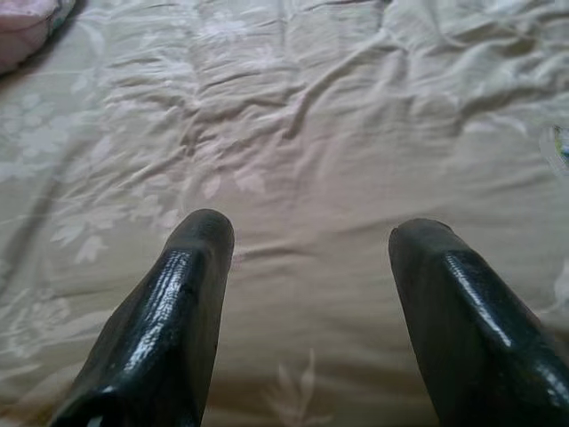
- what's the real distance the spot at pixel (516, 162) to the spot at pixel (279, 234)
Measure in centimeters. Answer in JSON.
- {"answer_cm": 24.2}
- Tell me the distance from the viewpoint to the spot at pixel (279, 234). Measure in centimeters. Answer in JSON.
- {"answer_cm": 33.7}
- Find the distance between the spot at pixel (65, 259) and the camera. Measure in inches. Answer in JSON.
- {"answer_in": 13.8}
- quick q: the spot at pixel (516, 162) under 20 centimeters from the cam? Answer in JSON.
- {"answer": false}
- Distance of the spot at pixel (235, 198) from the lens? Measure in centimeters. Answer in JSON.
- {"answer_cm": 36.5}
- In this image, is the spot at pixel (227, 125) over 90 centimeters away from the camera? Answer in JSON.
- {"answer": false}
